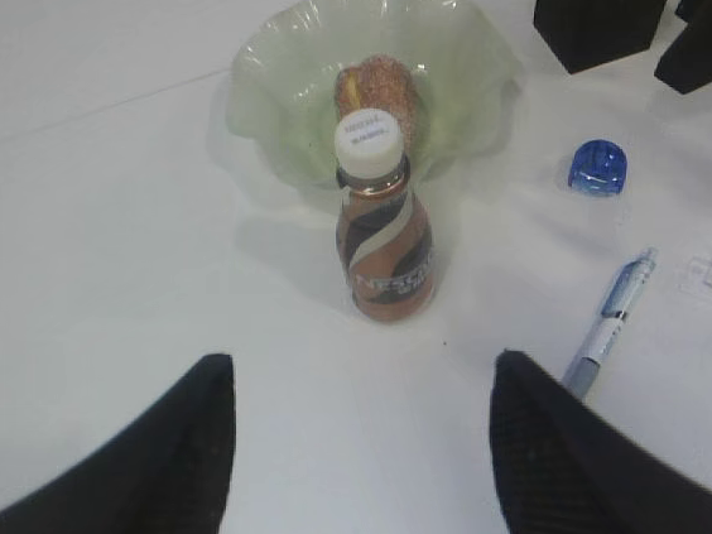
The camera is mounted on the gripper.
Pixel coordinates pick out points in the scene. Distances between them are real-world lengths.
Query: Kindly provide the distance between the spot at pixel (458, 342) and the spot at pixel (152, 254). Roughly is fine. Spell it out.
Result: Twenty-four centimetres
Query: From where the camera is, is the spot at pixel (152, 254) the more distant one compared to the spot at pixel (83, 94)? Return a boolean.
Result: False
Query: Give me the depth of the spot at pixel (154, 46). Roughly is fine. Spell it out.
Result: Fifty-nine centimetres
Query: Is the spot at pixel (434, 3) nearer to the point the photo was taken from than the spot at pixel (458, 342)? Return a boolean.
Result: False
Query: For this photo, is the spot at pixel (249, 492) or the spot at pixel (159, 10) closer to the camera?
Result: The spot at pixel (249, 492)
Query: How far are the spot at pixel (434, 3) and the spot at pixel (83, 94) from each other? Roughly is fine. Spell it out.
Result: Thirty-three centimetres
